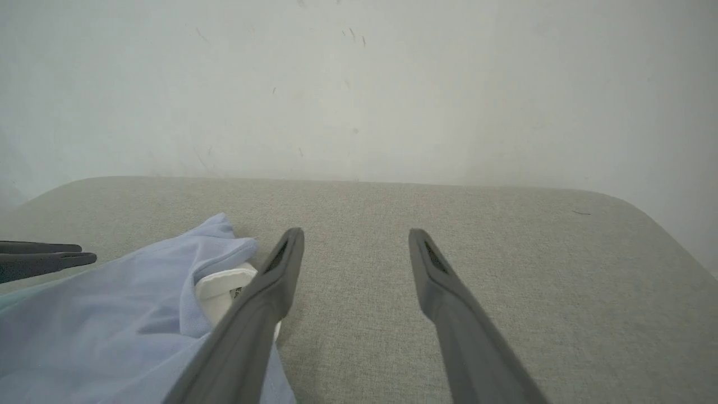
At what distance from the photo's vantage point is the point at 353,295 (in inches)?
9.84

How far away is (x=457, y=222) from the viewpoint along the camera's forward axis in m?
0.339

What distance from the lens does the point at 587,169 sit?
495 mm

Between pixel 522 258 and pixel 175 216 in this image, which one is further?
pixel 175 216

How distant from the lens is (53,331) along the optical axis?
206 millimetres

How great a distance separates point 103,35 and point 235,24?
298 millimetres

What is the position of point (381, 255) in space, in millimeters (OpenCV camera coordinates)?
(25, 57, 292)

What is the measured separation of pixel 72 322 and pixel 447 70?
0.540 meters

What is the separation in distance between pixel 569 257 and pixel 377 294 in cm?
20.7

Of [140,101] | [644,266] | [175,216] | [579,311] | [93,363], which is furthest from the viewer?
[140,101]

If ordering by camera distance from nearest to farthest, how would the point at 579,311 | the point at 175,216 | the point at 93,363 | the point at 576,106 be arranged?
the point at 93,363 < the point at 579,311 < the point at 175,216 < the point at 576,106

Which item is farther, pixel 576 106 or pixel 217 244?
pixel 576 106

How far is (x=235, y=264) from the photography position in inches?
10.02

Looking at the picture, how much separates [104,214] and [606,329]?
61.9 cm

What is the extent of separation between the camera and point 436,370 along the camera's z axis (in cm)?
19.2

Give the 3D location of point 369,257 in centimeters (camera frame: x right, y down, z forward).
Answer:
(1.3, 5.9, 29.0)

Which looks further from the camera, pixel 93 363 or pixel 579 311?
pixel 579 311

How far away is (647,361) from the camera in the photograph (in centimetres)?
19.1

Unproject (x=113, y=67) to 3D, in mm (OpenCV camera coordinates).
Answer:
(-511, -281, 558)

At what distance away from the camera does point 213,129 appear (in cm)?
60.0

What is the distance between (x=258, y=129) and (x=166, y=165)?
1.000 feet

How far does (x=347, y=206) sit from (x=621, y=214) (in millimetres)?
362

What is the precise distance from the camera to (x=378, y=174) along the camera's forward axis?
58.5 cm
